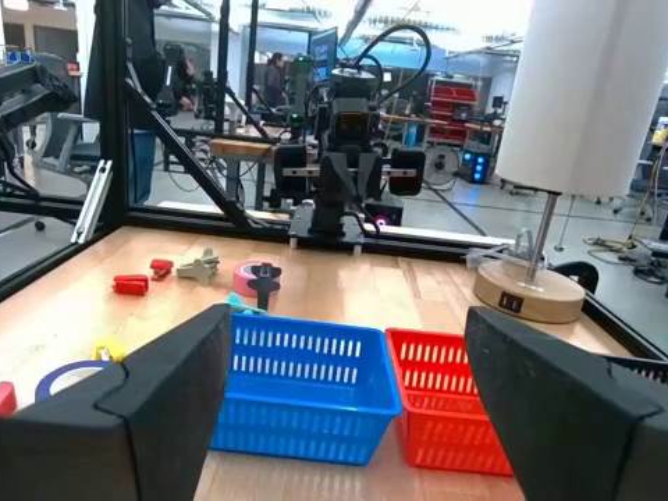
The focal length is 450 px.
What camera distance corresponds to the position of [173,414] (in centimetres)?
7.1

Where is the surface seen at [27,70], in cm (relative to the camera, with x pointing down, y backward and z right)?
(-31.1, -74.7, -53.0)

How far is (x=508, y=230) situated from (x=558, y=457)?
348.0 cm

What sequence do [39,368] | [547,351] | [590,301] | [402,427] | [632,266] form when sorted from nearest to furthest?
[547,351] → [402,427] → [39,368] → [590,301] → [632,266]

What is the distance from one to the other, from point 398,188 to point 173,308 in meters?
0.32

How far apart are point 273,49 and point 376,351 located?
3608mm

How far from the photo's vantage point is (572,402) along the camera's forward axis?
7.2 cm

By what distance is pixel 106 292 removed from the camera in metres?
0.51

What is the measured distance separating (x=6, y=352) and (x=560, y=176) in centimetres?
60.2

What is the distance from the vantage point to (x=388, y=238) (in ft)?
2.63

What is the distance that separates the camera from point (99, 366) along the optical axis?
1.131ft

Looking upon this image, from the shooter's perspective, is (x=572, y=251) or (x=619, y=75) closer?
(x=619, y=75)

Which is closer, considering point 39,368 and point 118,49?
point 39,368

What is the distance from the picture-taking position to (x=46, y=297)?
1.596 ft

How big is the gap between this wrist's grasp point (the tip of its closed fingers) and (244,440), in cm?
23.4

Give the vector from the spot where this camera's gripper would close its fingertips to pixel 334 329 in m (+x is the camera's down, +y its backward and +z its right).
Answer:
(0.049, -0.280, -0.005)

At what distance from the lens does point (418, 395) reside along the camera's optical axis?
40.1 centimetres

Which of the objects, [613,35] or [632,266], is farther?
[632,266]

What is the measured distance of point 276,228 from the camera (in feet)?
2.48

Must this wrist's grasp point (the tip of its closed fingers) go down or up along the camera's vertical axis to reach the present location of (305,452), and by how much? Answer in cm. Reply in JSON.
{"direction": "down", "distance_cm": 12.0}

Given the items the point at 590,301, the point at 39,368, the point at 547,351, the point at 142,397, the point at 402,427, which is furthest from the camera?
the point at 590,301

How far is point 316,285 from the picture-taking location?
610 millimetres

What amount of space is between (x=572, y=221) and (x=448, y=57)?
207.3cm

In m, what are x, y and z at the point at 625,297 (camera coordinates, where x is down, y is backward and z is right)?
(0.321, -3.194, 1.999)

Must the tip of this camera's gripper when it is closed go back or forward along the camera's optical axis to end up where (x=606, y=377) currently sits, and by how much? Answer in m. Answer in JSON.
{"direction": "back", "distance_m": 0.037}

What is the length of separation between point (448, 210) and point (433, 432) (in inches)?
140.36

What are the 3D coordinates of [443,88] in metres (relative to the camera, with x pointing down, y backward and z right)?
(-1.478, -4.170, 0.988)
